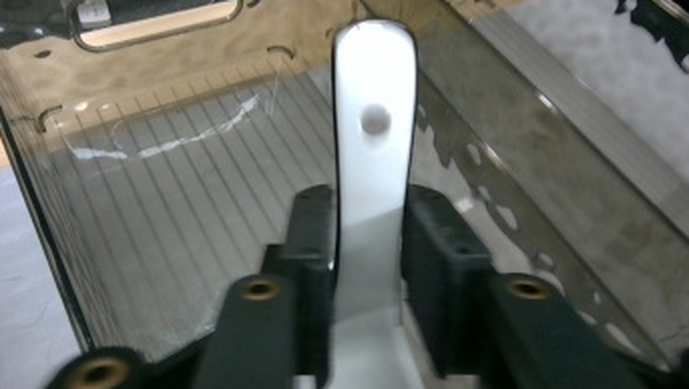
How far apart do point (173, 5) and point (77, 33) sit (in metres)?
0.047

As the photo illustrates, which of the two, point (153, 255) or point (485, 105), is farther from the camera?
point (485, 105)

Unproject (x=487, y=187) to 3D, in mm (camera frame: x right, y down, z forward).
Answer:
(59, -3, 183)

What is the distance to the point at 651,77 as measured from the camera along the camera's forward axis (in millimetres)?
296

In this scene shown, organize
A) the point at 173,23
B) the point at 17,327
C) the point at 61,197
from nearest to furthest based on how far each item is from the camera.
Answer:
the point at 17,327, the point at 61,197, the point at 173,23

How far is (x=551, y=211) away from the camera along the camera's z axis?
220mm

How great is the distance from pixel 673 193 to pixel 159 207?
0.324 meters

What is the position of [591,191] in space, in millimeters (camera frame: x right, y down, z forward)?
(112, -1, 200)

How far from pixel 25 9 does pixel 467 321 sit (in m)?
0.208

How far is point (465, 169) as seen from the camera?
18.9 cm

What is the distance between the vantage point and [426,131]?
0.660ft

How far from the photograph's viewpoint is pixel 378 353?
9.3 centimetres

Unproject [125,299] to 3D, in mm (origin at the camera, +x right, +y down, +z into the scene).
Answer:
(-95, 46, 186)

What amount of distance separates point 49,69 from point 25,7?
0.032m

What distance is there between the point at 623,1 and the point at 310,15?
21.0cm

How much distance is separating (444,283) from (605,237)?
16.4 centimetres

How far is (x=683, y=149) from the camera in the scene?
297 millimetres

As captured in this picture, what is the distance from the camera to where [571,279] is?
16.5 centimetres

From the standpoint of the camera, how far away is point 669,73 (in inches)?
11.31

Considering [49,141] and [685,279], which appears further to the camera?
[49,141]

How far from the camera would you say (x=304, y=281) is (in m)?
0.078

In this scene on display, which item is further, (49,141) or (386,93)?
(49,141)

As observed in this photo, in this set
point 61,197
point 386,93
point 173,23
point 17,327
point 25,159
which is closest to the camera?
point 386,93
